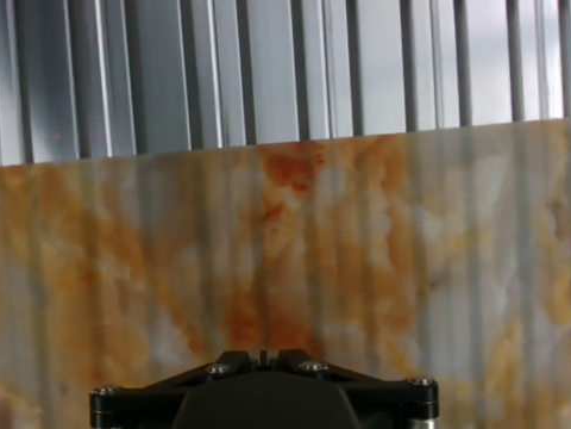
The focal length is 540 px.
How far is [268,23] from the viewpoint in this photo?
1.280 feet

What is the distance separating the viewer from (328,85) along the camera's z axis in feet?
1.293

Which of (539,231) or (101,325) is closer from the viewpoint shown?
(101,325)

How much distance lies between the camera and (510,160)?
0.405m

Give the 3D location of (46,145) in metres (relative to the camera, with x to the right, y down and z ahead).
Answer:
(-0.170, -0.049, 0.379)

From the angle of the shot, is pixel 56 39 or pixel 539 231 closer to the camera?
pixel 56 39

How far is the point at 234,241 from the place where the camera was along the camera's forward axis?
0.389 metres

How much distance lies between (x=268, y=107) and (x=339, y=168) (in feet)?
0.224

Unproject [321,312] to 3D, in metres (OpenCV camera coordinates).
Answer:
(0.027, 0.072, 0.396)

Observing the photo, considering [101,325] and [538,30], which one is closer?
[101,325]

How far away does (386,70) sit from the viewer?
397 millimetres

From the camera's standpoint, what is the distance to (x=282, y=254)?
0.392 metres

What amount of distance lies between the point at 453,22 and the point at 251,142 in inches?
6.78

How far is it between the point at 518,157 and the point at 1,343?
1.305 feet

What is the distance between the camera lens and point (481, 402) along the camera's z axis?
40.7 centimetres

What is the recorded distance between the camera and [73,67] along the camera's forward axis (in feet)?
1.247

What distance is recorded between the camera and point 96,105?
0.382 meters

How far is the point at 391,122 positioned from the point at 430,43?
63mm

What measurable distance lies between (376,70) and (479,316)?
0.197 metres

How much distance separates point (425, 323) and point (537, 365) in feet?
0.300

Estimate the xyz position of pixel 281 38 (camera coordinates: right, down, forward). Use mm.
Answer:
(-3, -127, 391)
